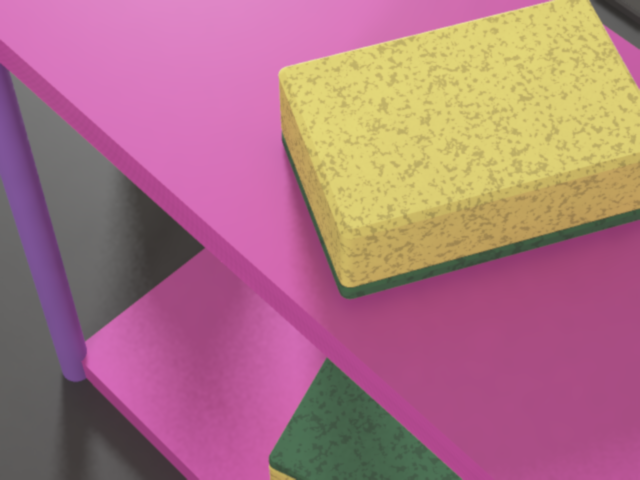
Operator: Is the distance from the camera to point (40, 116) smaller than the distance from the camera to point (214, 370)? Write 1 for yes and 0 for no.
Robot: 0
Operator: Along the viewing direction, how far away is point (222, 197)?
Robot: ~47.1cm
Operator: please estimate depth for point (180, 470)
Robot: ~69.5cm
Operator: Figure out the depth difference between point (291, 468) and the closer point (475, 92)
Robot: ~20.0cm
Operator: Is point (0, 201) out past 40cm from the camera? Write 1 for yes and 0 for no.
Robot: 1
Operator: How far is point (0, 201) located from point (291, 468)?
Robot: ~23.9cm
